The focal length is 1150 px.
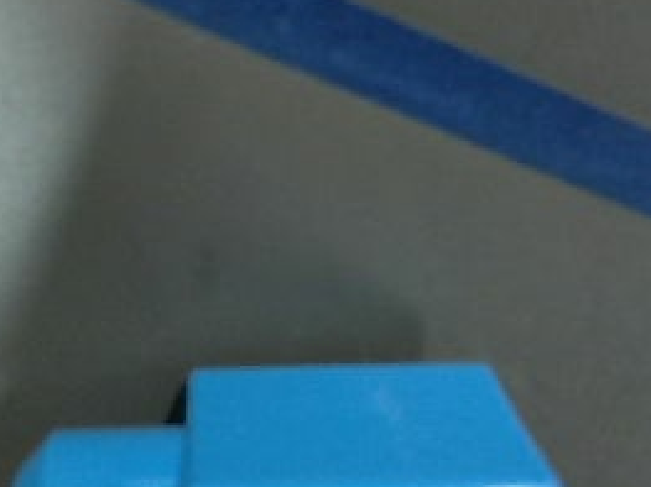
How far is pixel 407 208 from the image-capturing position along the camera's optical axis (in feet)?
0.478

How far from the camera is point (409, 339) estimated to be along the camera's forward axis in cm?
15.1

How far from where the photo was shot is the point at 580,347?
0.156m

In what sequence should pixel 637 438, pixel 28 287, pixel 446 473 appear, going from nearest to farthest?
pixel 446 473
pixel 28 287
pixel 637 438

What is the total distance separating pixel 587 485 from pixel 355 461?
0.054 m

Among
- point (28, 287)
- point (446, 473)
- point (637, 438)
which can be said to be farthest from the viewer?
point (637, 438)

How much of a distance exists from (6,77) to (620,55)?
7.4 cm

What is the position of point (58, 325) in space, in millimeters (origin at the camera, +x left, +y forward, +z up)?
(33, 142, -10)

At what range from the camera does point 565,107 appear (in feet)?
0.478

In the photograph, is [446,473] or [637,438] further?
[637,438]

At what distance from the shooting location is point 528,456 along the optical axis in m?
0.123

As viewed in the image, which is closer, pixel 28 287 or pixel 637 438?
pixel 28 287

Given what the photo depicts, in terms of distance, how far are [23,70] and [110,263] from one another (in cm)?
2.6

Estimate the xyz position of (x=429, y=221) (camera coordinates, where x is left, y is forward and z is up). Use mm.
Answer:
(-13, 147, 3)

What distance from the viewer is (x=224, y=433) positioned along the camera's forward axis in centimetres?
12.5

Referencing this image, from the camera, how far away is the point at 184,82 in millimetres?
136

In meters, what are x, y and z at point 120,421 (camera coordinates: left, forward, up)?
(0.027, 0.147, -0.023)

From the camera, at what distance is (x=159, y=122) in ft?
0.448

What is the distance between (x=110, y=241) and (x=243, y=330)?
2.1 cm

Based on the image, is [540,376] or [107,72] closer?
[107,72]

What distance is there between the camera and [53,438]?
127 mm

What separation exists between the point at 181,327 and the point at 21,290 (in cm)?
2.1
